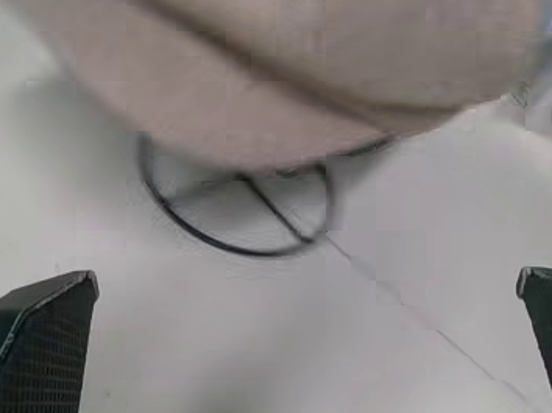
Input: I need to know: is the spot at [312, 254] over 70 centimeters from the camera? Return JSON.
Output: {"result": false}
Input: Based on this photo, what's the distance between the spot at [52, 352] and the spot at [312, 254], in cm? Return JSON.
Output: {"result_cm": 29.6}
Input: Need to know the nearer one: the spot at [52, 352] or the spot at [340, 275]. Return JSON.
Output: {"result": "spot at [52, 352]"}
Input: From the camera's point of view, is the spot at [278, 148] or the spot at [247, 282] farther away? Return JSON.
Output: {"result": "spot at [247, 282]"}
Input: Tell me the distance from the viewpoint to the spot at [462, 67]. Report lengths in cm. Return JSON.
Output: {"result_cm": 25.4}
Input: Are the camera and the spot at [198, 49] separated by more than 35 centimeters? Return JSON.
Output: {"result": false}
